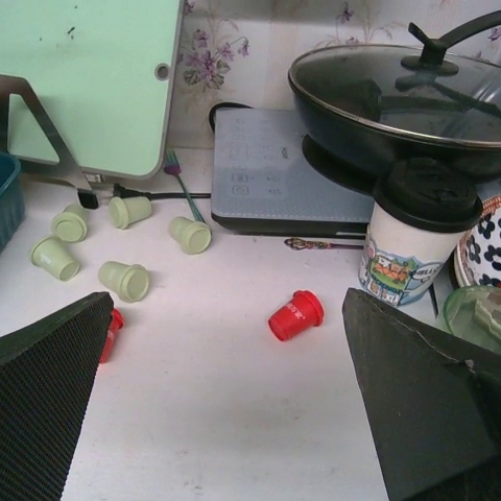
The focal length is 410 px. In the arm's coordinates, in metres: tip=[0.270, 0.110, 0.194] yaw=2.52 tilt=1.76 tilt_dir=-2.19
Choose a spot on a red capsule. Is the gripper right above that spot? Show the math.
Red capsule: at (296, 314)
Spot straight below the gripper: (216, 499)
Offset right in the image ~ 0.066 m
Offset up in the image ~ 0.137 m
Image right, in the arm's axes = (cos(yaw), sin(yaw)) = (cos(2.52), sin(2.52)) = (-0.813, 0.582)
Image up, in the arm's axes = (-sin(yaw), cos(yaw)) = (-0.582, -0.813)
Move = offset right * image right + offset up * image up = 0.066 * (-0.813, 0.582) + 0.137 * (-0.582, -0.813) = (-0.133, -0.073) m
Goal = tip + move = (0.270, 0.110) + (-0.133, -0.073) = (0.137, 0.037) m
Length of the move = sqrt((-0.133)**2 + (-0.073)**2) = 0.152 m
Lined up (within 0.02 m)? 0.152 >= 0.02, so no
